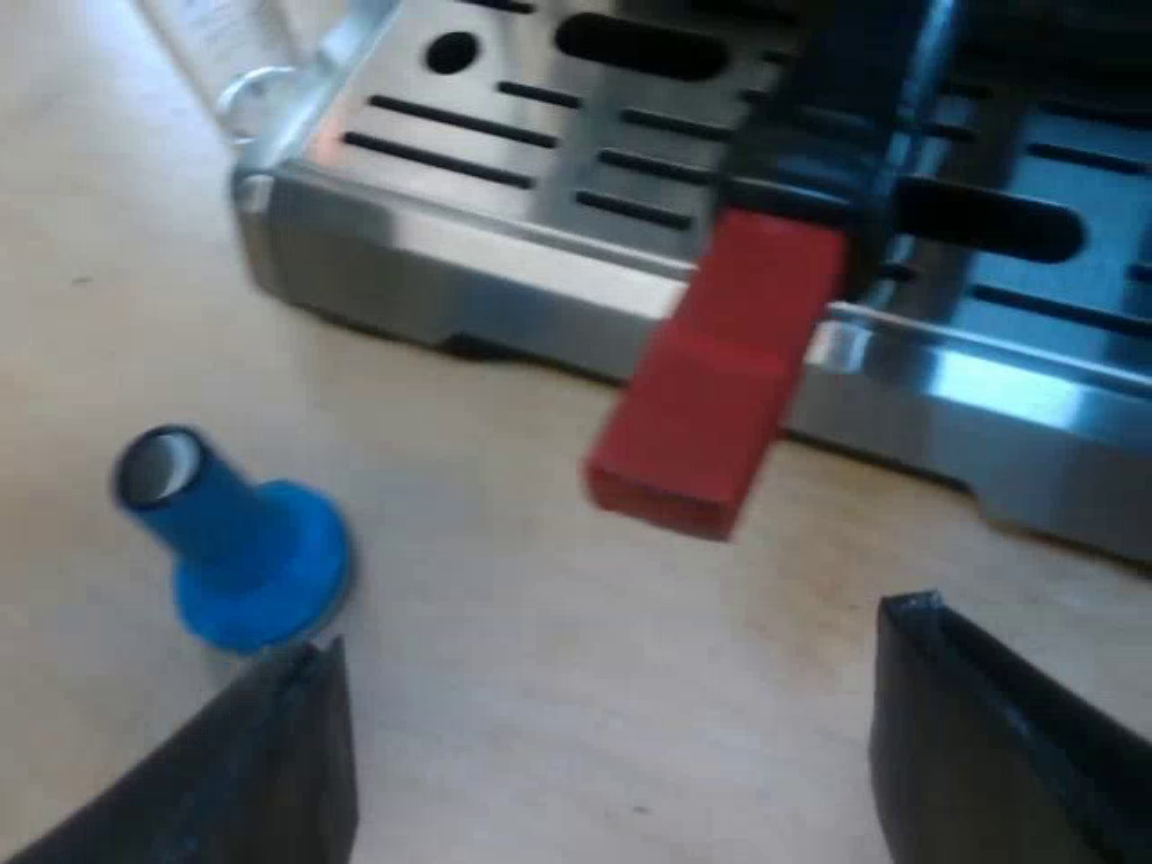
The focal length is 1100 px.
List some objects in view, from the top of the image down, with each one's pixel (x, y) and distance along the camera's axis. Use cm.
- black portafilter red handle: [812, 171], 15.9 cm
- silver metal drip tray: [522, 177], 31.6 cm

